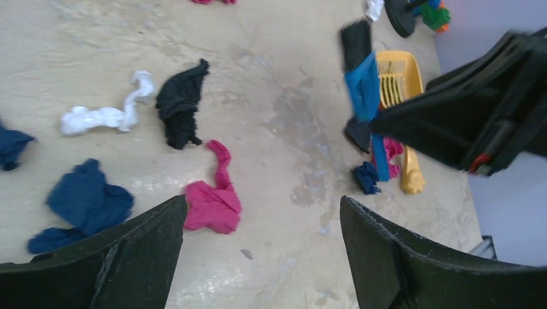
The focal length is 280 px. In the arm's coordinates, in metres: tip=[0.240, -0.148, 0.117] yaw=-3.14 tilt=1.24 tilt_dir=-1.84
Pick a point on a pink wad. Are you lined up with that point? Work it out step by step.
Pink wad: pixel (213, 202)
Spot straight below the gripper: (194, 214)
Offset right in the picture: about 0.018 m
Offset up in the picture: about 0.012 m
Picture right, in the arm's axes = (cos(yaw), sin(yaw)) = (cos(-3.14), sin(-3.14)) = (-1.000, -0.002)
Picture up, in the arm's axes = (-sin(yaw), cos(yaw)) = (0.002, -1.000)
Move = offset right * picture right + offset up * picture up = 0.018 * (-1.000, -0.002) + 0.012 * (0.002, -1.000) = (-0.018, -0.012) m
Target = tip + move = (0.240, -0.148) + (-0.018, -0.012) = (0.222, -0.160) m
Distance to move = sqrt((-0.018)^2 + (-0.012)^2) = 0.022 m
Lined up (within 0.02 m)? 0.022 >= 0.02, so no
